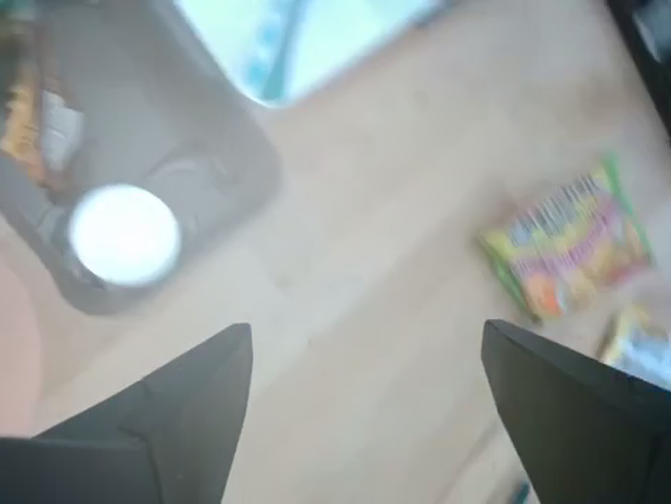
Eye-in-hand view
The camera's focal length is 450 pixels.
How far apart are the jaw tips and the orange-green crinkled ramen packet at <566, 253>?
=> About 37.6 cm.
